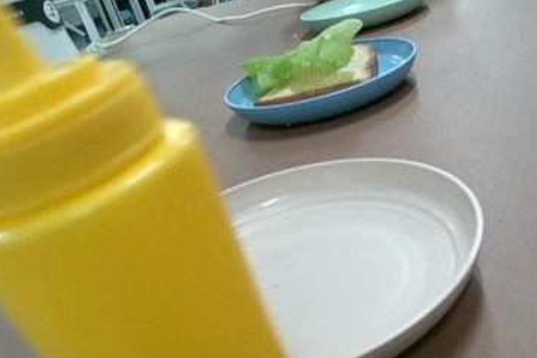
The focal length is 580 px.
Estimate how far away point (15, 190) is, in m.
0.083
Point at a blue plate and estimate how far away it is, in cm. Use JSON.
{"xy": [294, 112], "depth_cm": 50.8}
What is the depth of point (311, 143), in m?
0.484
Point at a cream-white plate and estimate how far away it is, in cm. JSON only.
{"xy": [360, 246], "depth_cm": 30.8}
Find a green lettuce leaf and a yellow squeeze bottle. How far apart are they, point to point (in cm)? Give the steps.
Green lettuce leaf: pixel (327, 52), depth ≈ 55.8 cm
Yellow squeeze bottle: pixel (94, 231), depth ≈ 8.6 cm
Difference in the image plane ≈ 19.8 cm
Depth difference = 55.8 - 8.6 = 47.2 cm
Straight-line distance = √(difference in the image plane² + depth difference²) = √(19.8² + 47.2²) = 51.2 cm
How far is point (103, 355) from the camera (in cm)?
9.8
